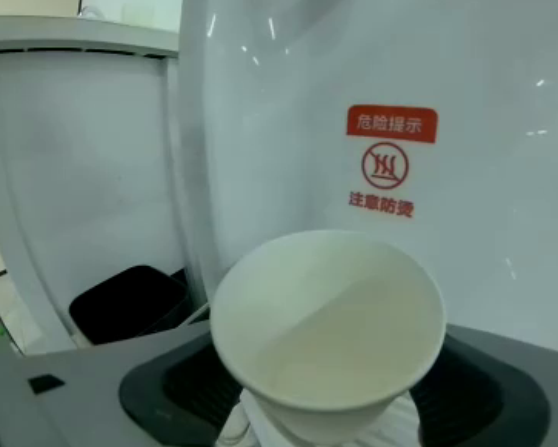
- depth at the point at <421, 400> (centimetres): 6
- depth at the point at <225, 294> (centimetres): 7
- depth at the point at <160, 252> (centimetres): 60
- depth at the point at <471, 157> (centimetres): 18
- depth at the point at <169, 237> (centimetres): 61
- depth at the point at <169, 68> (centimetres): 45
